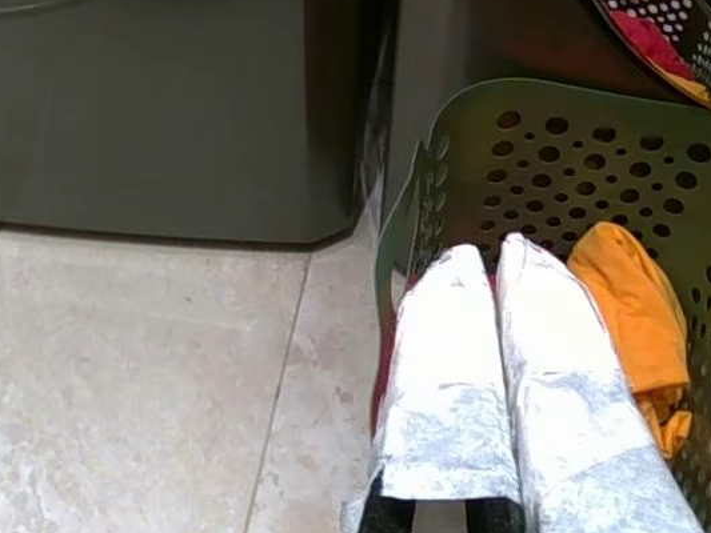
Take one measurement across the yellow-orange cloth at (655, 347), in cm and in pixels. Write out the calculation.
Physical span ~ 19.0 cm
Endpoints: (595, 224), (693, 423)
Span in pixels = sqrt((693 - 595)**2 + (423 - 224)**2) = 222 px
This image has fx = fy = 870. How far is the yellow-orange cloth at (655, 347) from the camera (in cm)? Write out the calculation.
Depth = focal length * physical span / span in pixels = 870 * 19.0 / 222 = 74.5 cm
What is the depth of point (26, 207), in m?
0.86
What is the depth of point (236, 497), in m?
0.79
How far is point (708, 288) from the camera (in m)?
0.74
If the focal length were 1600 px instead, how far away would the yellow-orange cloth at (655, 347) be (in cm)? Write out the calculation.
Depth = focal length * physical span / span in pixels = 1600 * 19.0 / 222 = 136.9 cm
